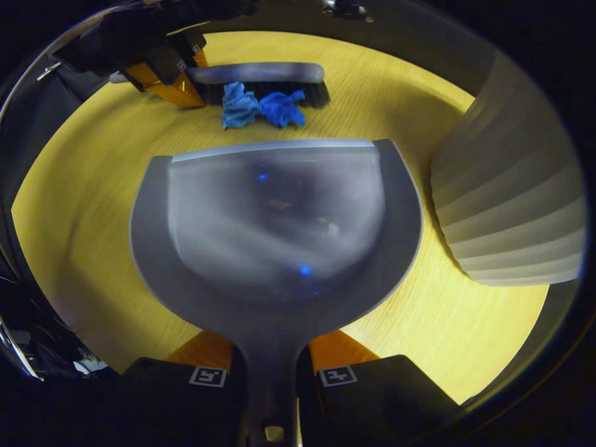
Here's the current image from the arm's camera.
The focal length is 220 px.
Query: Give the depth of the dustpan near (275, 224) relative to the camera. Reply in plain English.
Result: The distance between the lens and the dustpan near (275, 224) is 0.157 m.
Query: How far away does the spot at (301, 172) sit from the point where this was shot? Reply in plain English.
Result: Seen from the camera, the spot at (301, 172) lies at a depth of 0.163 m.
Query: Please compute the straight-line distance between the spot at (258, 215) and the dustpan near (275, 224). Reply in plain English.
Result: As the crow flies, the spot at (258, 215) to the dustpan near (275, 224) is 0.015 m.
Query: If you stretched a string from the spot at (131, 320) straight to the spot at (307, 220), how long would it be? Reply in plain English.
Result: The spot at (307, 220) lies at a distance from the spot at (131, 320) of about 0.198 m.
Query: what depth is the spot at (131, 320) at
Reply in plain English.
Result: The depth of the spot at (131, 320) is 0.137 m.
